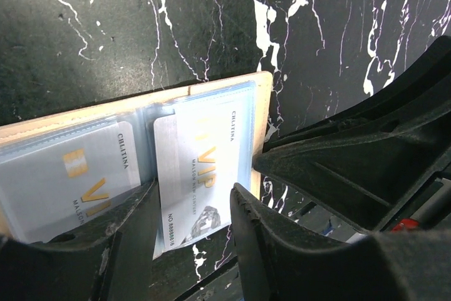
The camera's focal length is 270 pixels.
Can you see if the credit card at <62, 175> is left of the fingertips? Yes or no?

yes

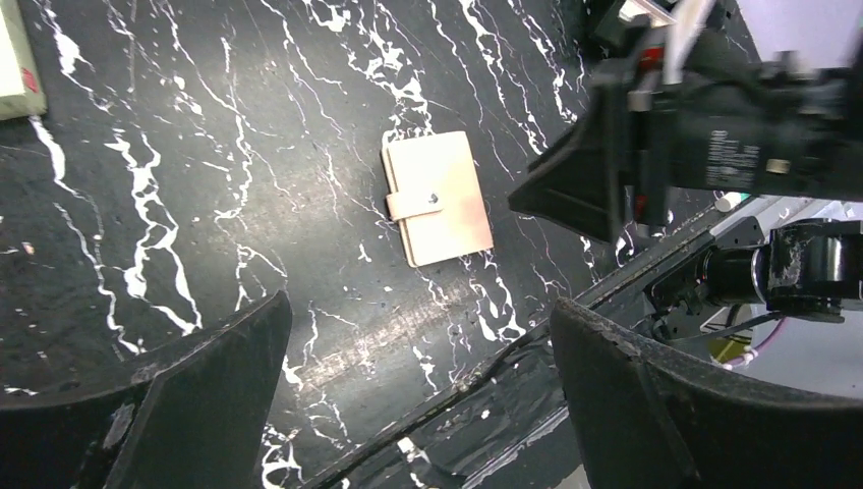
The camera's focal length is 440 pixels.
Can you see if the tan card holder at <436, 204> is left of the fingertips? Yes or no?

no

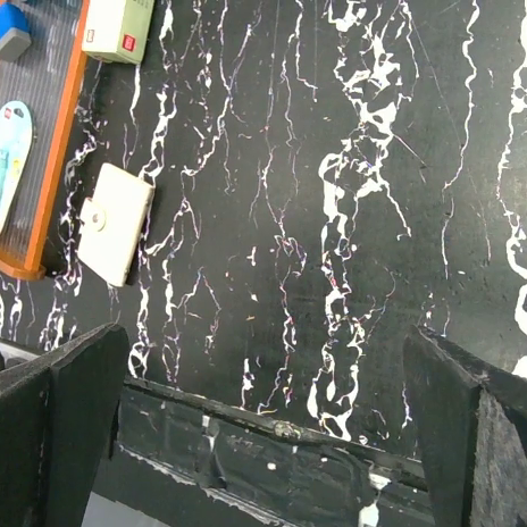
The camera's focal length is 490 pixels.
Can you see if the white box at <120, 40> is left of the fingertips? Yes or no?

yes

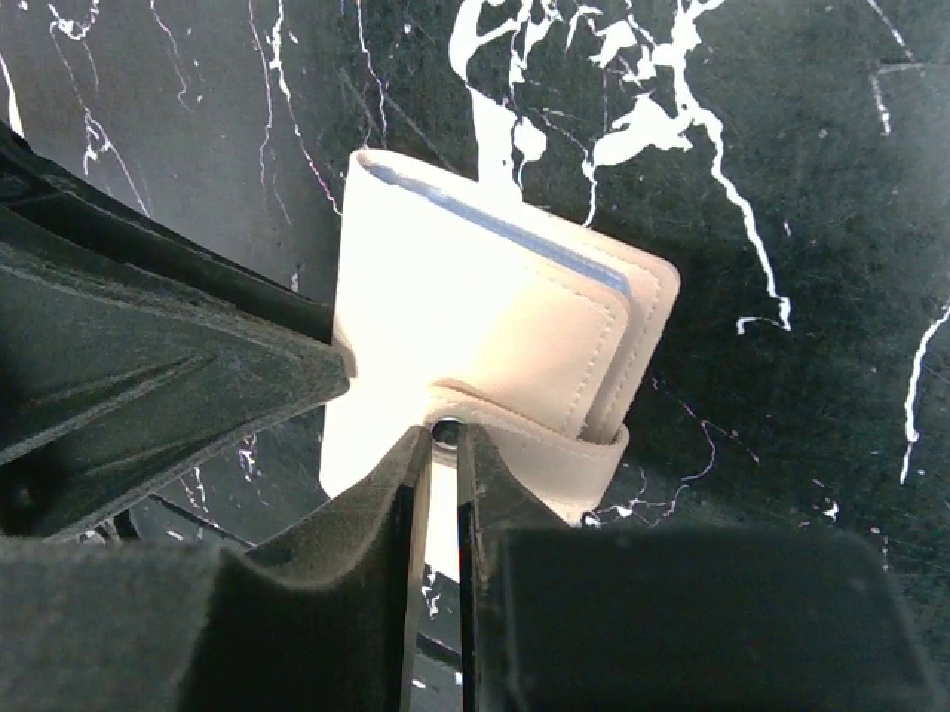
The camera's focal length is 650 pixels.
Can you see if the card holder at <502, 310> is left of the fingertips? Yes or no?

no

